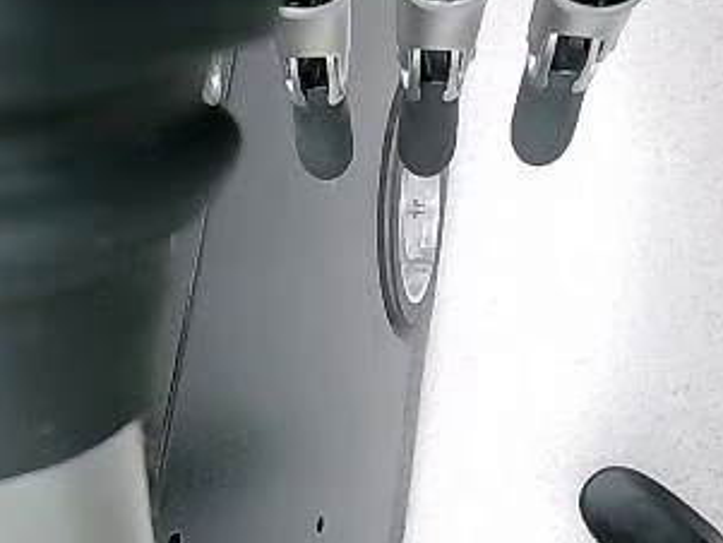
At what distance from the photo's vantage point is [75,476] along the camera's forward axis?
0.075 meters

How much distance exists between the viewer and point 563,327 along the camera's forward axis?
612 millimetres

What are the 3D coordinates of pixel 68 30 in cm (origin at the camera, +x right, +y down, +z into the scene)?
(-2.0, -1.6, 5.3)

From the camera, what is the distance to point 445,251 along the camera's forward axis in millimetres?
649

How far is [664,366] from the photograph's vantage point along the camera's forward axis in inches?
23.12

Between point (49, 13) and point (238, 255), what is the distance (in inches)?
8.88

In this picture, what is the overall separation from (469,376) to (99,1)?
586 millimetres

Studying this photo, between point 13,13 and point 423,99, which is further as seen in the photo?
point 423,99

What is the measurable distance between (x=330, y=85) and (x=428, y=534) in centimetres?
48.5

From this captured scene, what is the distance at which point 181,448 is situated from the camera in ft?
0.794

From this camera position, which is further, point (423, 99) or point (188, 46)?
point (423, 99)

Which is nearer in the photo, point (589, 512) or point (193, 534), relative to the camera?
point (193, 534)

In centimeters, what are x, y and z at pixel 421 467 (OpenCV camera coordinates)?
(4.9, 16.1, 61.2)

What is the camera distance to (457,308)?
2.084ft

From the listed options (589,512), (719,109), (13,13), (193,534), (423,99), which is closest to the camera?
(13,13)

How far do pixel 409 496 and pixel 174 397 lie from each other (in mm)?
413

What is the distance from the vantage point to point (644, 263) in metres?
0.608

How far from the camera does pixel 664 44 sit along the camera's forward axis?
2.112 feet

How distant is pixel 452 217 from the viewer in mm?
655

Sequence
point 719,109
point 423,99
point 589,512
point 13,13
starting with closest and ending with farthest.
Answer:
point 13,13 < point 423,99 < point 589,512 < point 719,109

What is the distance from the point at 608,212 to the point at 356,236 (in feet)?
0.932

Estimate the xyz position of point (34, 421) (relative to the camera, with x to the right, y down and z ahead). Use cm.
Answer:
(-3.1, 1.4, 6.9)

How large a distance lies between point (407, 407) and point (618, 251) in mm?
210
